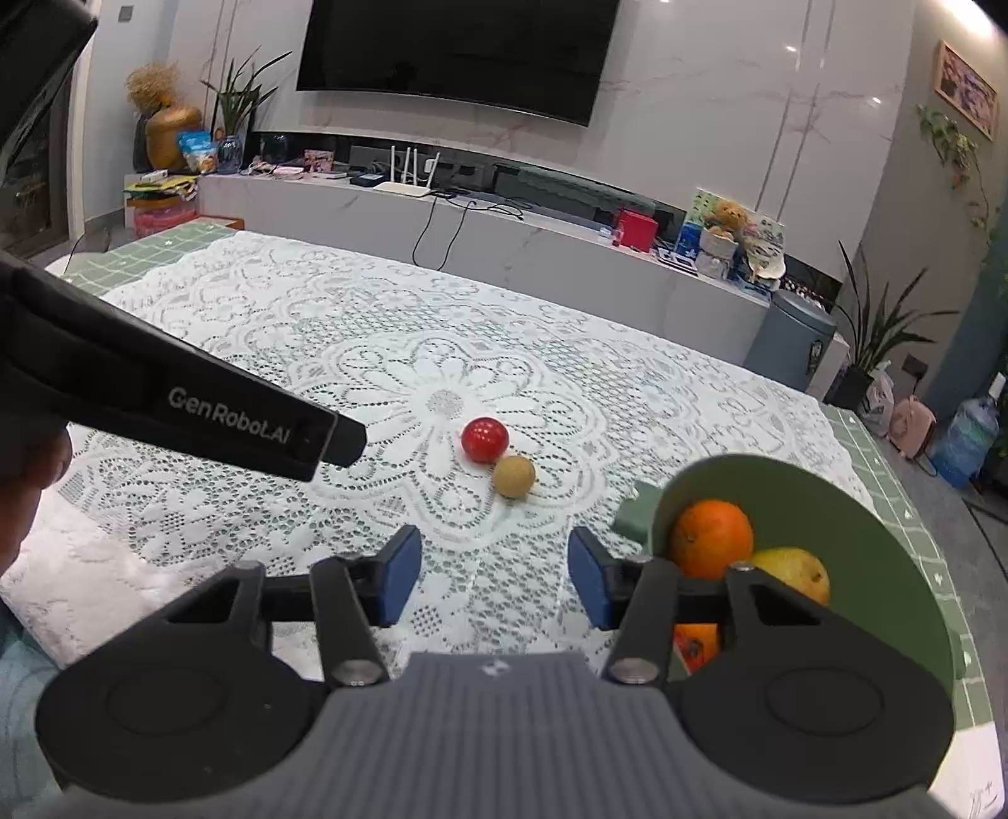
The distance from the camera to the orange at [712, 535] is 0.203 metres.
The real width of the tan-brown round fruit at [512, 473] is roughly 0.026 metres.
As the crow flies, the orange at [712, 535] to the tan-brown round fruit at [512, 473] is 0.125 metres.
The estimated depth of the tan-brown round fruit at [512, 473] from the camera is 0.283 metres.
Edge to edge, the red fruit at [484, 436] spans 0.031 metres.
